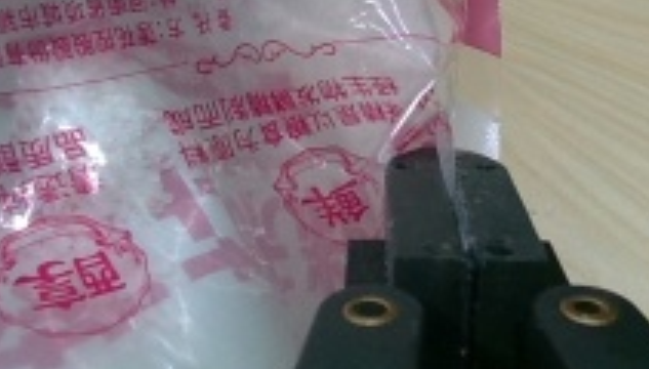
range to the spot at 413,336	0.068 metres
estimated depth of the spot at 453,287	0.081 metres
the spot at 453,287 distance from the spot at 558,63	0.267 metres
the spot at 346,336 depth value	0.069 metres
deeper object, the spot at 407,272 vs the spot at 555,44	the spot at 555,44
